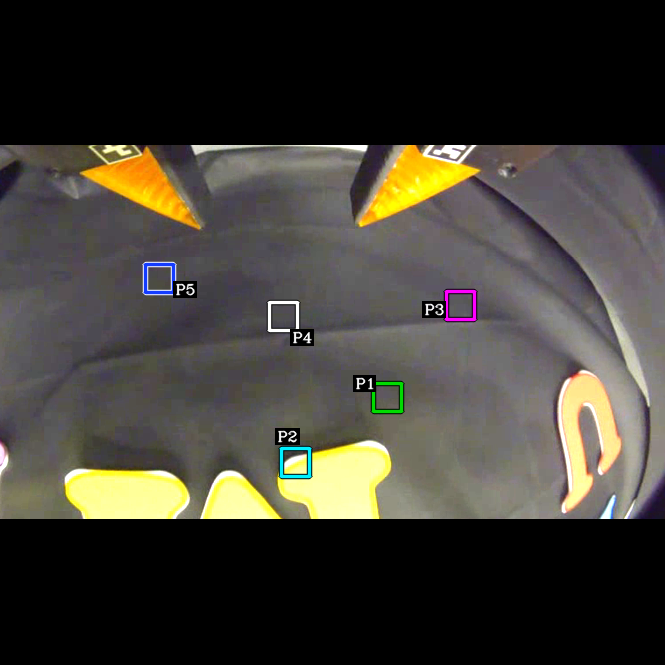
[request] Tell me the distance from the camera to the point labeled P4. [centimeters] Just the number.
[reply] 38.6
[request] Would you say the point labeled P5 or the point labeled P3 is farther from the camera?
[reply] point labeled P3
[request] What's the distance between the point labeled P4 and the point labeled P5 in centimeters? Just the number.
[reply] 21.5
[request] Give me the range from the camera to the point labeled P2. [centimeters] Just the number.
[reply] 26.8
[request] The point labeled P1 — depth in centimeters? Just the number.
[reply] 34.2
